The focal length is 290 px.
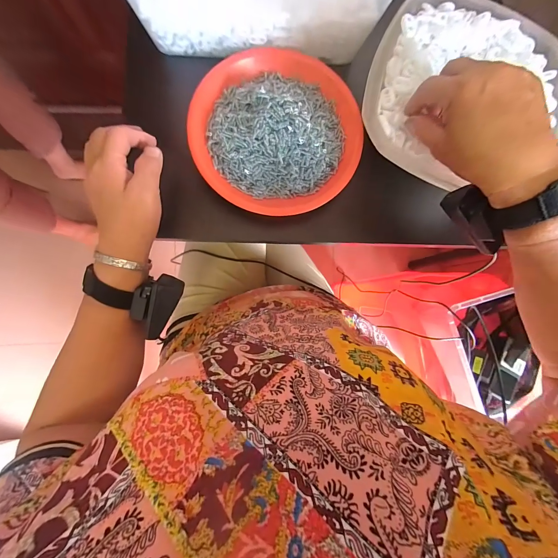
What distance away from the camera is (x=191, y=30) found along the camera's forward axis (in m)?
0.31

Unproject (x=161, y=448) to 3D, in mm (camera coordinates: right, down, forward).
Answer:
(-75, 108, 184)

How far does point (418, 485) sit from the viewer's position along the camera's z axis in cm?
15.9

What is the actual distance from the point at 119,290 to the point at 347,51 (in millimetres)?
377

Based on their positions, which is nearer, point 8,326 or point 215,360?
point 215,360

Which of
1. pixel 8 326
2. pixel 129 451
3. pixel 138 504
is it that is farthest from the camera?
pixel 8 326

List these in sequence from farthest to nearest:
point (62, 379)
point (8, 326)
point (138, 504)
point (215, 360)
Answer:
point (8, 326) → point (62, 379) → point (215, 360) → point (138, 504)

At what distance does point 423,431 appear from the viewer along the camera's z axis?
0.18 meters

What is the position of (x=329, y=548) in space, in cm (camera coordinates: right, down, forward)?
(2.4, 12.7, 13.6)

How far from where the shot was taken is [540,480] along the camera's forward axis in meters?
0.18

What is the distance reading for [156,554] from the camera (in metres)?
0.14

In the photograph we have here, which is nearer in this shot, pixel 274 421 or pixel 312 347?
pixel 274 421

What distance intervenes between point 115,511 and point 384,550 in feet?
0.47

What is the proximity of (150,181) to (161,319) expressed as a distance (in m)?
0.14

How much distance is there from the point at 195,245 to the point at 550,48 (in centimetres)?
52.0

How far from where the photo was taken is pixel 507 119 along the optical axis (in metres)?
0.21

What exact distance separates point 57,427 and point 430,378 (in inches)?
26.03

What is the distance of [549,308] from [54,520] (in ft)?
1.26

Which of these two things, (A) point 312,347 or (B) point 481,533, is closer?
(B) point 481,533

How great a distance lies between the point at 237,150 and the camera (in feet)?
1.03

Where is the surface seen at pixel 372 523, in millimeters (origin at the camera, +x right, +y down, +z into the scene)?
(47, 123, 144)

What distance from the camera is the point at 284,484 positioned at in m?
0.16

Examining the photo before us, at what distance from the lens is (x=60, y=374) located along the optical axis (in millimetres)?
297
